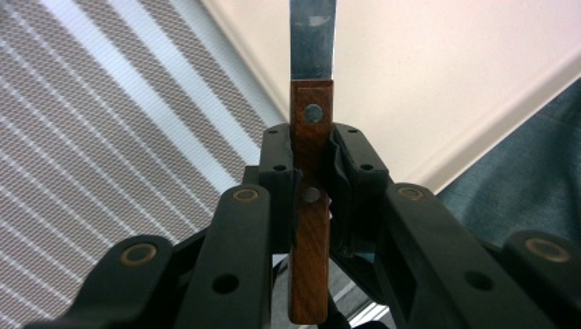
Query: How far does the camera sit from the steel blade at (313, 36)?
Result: 9.0 centimeters
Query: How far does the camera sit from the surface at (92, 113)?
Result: 14.4 centimeters
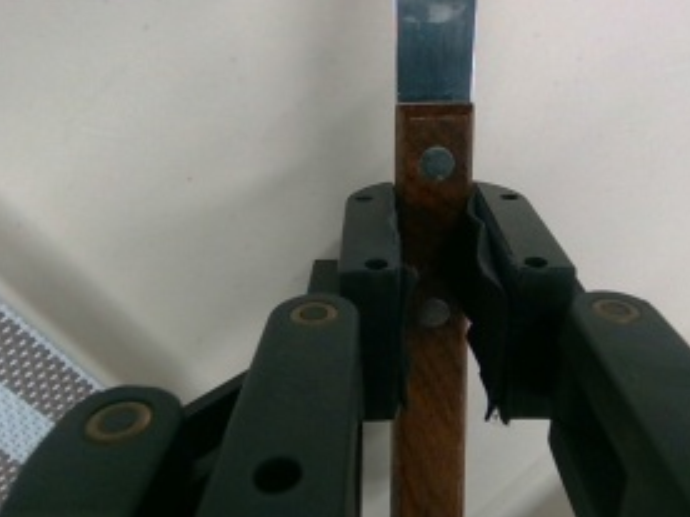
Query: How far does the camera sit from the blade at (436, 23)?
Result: 8.4 centimeters
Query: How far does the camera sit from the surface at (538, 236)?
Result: 8.3 centimeters
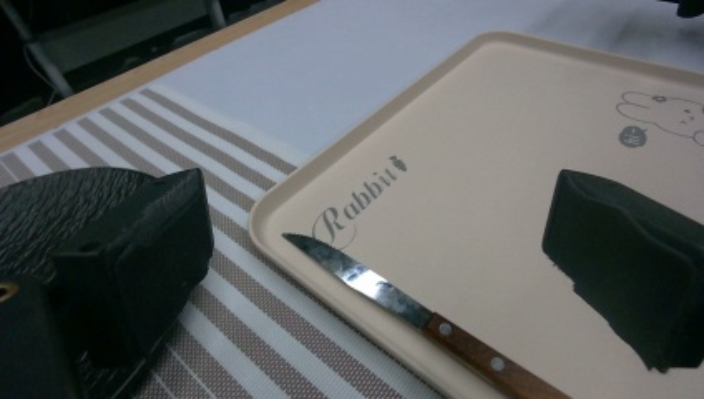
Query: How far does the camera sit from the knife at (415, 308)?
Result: 19.2 centimeters
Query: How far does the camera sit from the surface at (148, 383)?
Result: 17.9 centimeters
